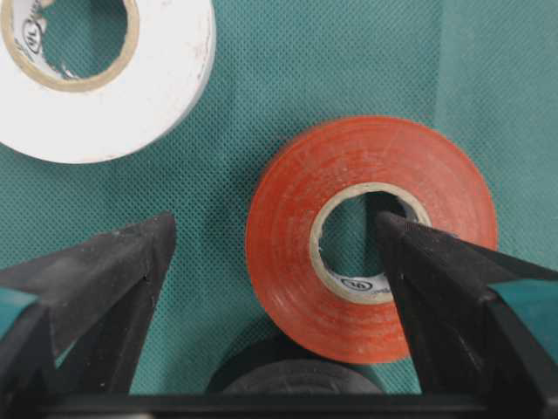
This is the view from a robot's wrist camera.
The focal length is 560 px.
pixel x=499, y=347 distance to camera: 9 cm.
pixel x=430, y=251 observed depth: 12 cm.
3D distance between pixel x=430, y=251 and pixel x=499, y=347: 3 cm.
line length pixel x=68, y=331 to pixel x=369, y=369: 12 cm.
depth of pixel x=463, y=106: 18 cm.
